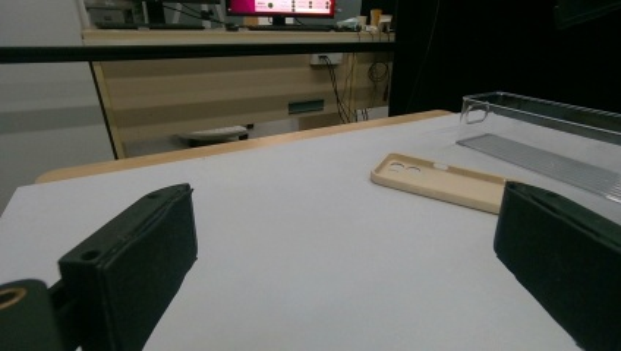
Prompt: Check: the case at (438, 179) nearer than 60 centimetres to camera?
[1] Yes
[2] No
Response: 1

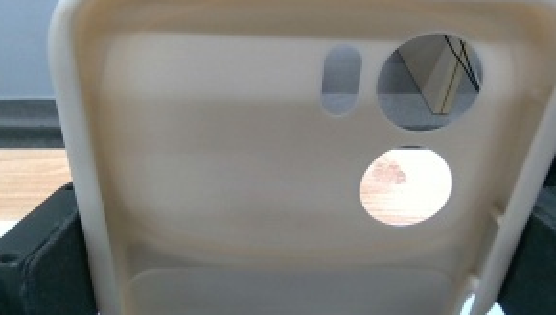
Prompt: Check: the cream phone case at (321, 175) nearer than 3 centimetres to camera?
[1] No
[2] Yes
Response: 1

